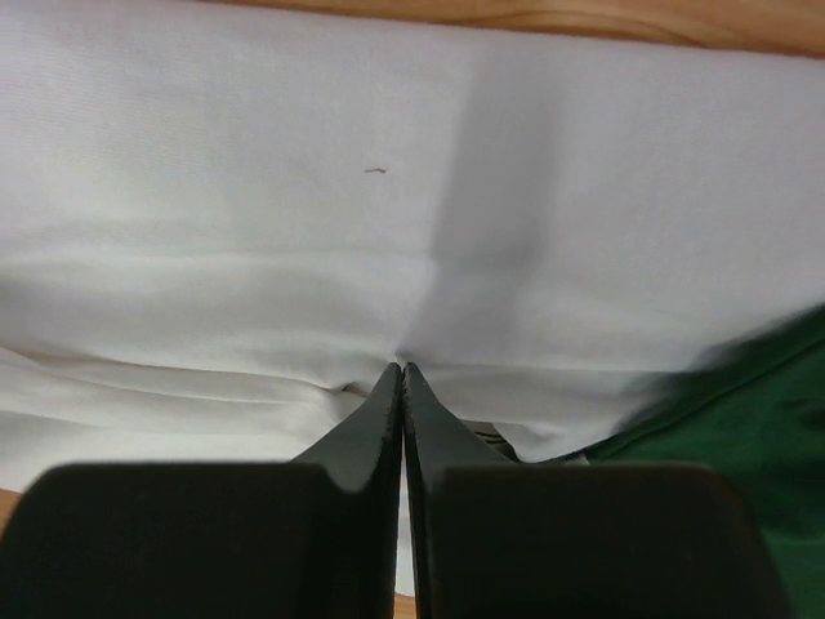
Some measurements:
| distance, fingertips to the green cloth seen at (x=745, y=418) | 0.097 metres |
